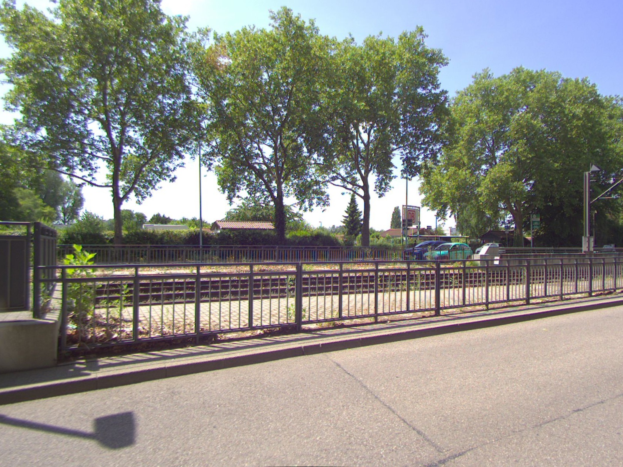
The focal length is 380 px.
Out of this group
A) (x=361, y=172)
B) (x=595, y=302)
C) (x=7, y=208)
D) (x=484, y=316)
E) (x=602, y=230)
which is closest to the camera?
(x=484, y=316)

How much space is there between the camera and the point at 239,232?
101 feet

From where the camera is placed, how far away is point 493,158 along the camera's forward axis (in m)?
49.7

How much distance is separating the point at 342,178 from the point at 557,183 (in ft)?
104

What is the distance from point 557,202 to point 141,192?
49910 millimetres

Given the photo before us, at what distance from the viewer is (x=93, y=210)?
74.7 metres

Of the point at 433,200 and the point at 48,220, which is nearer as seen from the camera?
the point at 48,220

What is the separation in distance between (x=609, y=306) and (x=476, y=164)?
43132 mm

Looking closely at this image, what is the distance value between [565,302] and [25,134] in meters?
27.0

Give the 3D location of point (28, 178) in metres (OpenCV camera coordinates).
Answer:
(-17.11, -3.23, 23.07)

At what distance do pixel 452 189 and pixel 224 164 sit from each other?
27.2 m

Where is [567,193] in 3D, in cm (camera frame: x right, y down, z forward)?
(3264, -493, 4914)

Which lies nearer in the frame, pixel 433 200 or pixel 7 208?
pixel 433 200

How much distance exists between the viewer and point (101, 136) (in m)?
22.9

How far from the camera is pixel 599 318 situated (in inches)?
295

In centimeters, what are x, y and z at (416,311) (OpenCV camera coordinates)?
(189, 135, 692)

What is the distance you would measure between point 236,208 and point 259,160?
16.3 m

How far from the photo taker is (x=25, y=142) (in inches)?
904

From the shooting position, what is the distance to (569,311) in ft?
26.2

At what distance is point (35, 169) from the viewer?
23247mm

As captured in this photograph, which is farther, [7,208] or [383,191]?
[7,208]

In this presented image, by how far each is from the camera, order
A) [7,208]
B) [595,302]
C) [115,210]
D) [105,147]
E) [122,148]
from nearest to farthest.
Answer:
1. [595,302]
2. [105,147]
3. [115,210]
4. [122,148]
5. [7,208]

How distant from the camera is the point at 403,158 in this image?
35.9 metres
